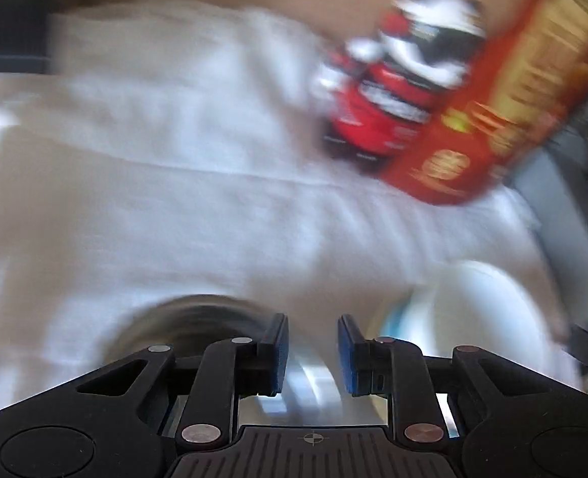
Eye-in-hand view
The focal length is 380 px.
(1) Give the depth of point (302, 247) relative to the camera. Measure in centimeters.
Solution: 37.1 centimeters.
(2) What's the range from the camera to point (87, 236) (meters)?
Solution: Looks like 0.293 meters.
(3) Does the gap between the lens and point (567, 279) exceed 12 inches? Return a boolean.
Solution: True
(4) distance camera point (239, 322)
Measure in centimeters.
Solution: The depth is 24.8 centimeters.
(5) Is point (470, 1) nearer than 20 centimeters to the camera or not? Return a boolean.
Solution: False
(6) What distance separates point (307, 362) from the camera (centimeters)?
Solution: It's about 26.1 centimeters away.
